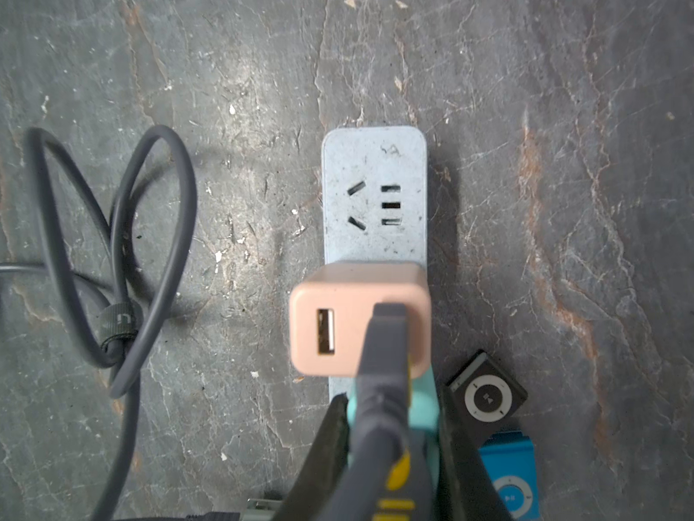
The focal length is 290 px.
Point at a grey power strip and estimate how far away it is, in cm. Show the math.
Location: (375, 167)
Endpoints: (322, 197), (426, 197)
Span in the image = 426 − 322 = 104 px
True span ≈ 4.4 cm
Distance from the camera = focal length × true span / span in the image = 290 × 4.4 / 104 = 12.3 cm
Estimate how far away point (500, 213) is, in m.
0.144
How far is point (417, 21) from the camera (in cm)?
13.8
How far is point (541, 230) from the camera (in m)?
0.144
